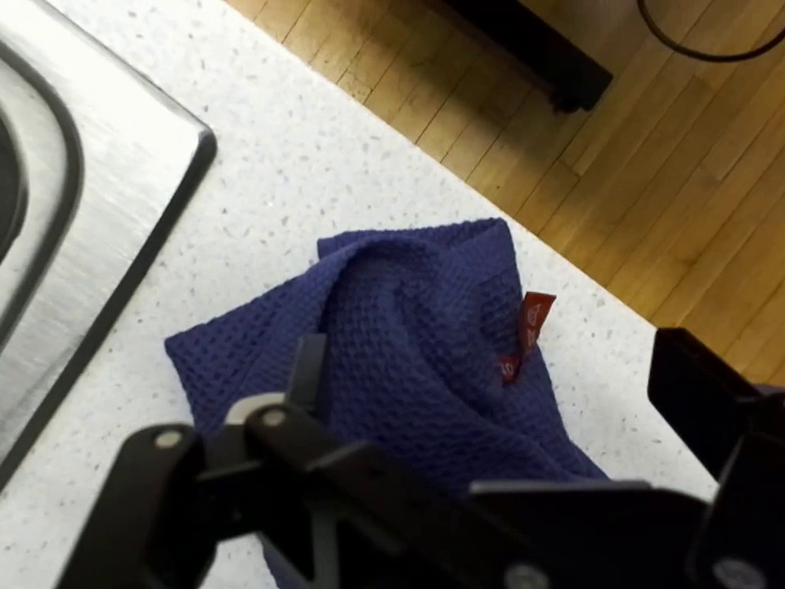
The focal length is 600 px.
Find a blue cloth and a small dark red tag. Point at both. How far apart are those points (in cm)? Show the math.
Blue cloth: at (407, 295), depth: about 21.4 cm
Small dark red tag: at (538, 301), depth: about 22.6 cm
Offset across the image: about 5.0 cm
Depth offset = 22.6 - 21.4 = 1.2 cm
Total distance = sqrt(offset across the image^2 + depth offset^2) = sqrt(5.0^2 + 1.2^2) = 5.1 cm
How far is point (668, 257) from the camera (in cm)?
117.4
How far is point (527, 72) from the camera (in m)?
1.094
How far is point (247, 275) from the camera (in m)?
0.244
